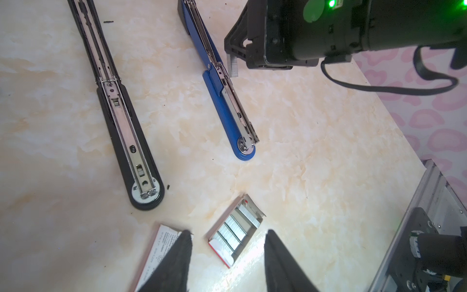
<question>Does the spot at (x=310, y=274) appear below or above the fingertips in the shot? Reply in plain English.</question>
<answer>The spot at (x=310, y=274) appears below the fingertips in the shot.</answer>
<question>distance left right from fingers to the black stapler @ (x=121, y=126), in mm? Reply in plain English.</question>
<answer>The TCP must translate sideways to align with the black stapler @ (x=121, y=126), by 114 millimeters to the left.</answer>
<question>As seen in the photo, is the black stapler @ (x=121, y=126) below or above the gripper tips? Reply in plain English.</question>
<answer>The black stapler @ (x=121, y=126) appears above the gripper tips in the photo.</answer>
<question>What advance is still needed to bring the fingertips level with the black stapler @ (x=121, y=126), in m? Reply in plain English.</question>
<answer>The forward distance from the fingertips along the gripper's axis to the black stapler @ (x=121, y=126) is 0.108 meters.</answer>
